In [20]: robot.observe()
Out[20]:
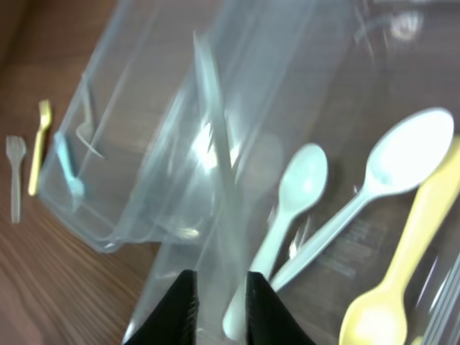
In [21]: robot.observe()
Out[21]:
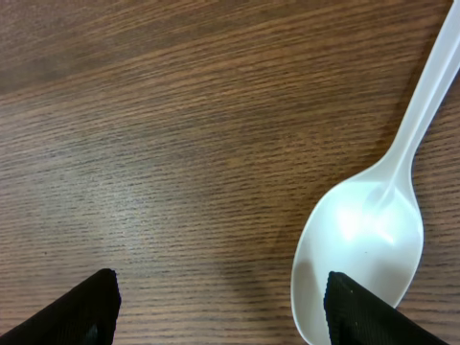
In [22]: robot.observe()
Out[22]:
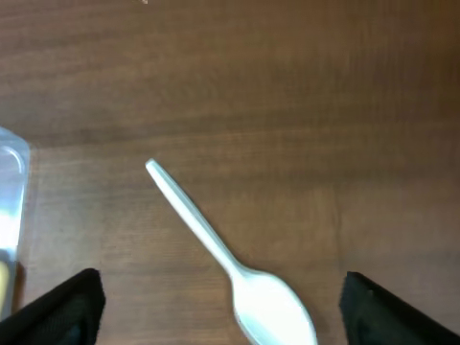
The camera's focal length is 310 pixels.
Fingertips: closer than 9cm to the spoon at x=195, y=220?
No.
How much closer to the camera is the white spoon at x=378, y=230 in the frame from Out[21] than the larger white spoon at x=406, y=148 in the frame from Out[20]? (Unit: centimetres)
9.1cm.
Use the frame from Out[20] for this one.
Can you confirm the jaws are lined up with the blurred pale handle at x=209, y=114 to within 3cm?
Yes.
